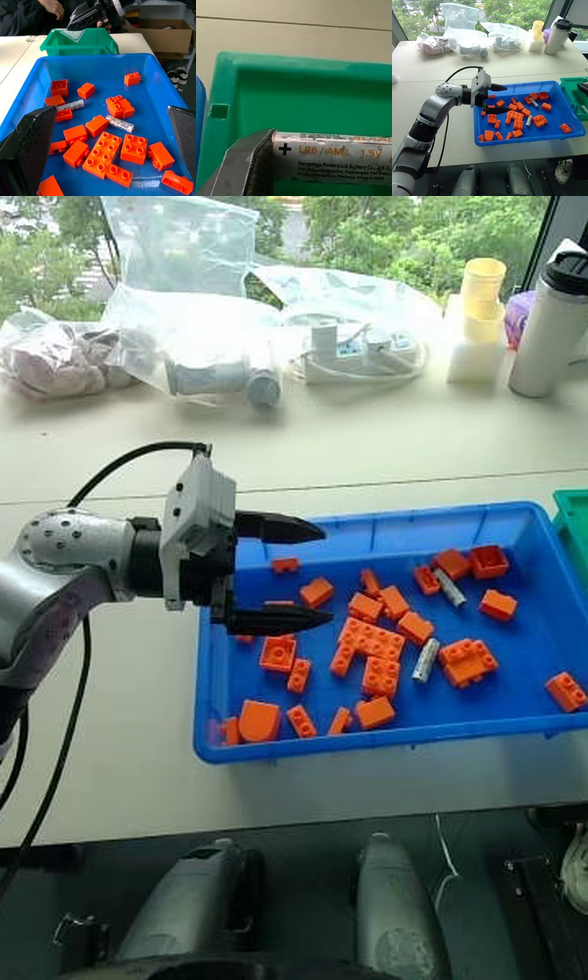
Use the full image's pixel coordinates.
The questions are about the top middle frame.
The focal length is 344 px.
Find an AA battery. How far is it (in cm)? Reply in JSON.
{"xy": [360, 159], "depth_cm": 9.4}
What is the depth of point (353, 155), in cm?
9.4
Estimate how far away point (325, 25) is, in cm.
29.7
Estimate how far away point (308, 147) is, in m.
0.095
